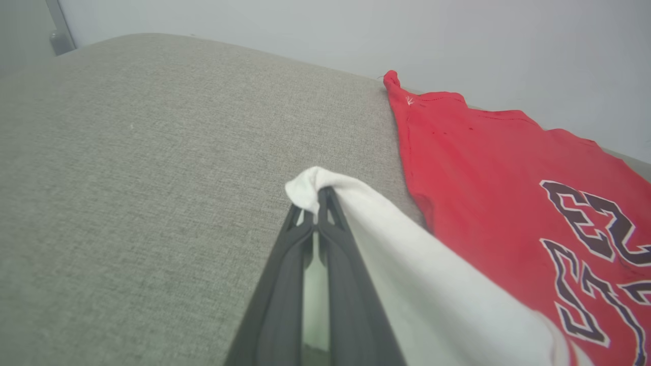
more distant: the pale wall at <355, 35> or the surface at <171, 45> = pale wall at <355, 35>
further back: the surface at <71, 152> or the surface at <88, 242> = surface at <71, 152>
the surface at <256, 87> depth beyond the surface at <285, 140> (metres) = 0.061
